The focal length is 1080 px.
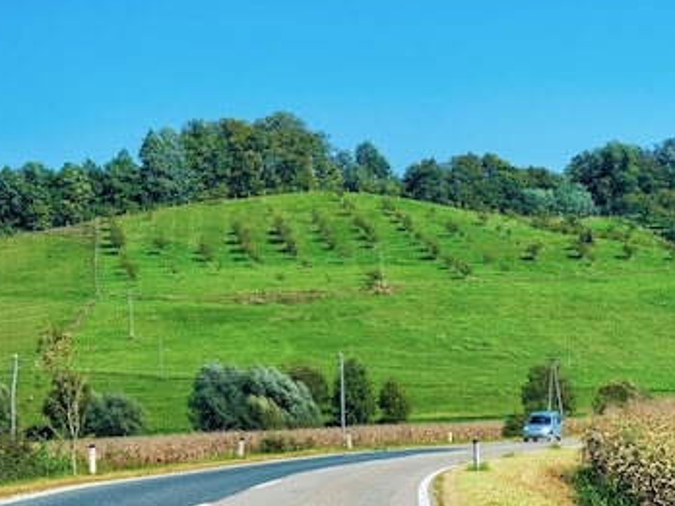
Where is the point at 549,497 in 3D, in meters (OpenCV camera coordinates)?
(4.31, 4.97, 21.79)

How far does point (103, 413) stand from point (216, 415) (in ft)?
25.7

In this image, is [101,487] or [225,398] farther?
[225,398]

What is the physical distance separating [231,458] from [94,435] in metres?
23.9

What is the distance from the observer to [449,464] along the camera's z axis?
35642mm

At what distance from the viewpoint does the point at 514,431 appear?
6987 cm

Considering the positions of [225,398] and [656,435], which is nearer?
[656,435]

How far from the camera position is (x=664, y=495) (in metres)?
16.2

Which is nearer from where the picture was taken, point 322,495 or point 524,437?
point 322,495

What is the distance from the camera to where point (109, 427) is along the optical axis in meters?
68.4

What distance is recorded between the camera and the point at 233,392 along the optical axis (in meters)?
73.1

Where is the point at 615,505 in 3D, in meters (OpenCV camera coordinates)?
(5.20, 4.72, 20.05)

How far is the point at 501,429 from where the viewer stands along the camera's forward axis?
7187 cm

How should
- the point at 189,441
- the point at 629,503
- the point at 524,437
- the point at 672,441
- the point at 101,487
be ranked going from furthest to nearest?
the point at 524,437 → the point at 189,441 → the point at 101,487 → the point at 629,503 → the point at 672,441

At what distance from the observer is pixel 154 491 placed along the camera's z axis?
74.2ft

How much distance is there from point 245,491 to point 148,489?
2.17 meters

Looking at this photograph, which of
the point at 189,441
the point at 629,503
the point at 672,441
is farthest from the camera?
the point at 189,441

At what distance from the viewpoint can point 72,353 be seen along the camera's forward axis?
42.3 meters

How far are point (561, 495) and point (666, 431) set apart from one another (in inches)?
234

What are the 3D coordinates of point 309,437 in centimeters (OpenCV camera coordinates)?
(-160, 1050, 6102)

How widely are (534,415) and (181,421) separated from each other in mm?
26301

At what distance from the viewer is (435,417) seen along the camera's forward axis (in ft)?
259

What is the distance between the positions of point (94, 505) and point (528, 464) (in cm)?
1537
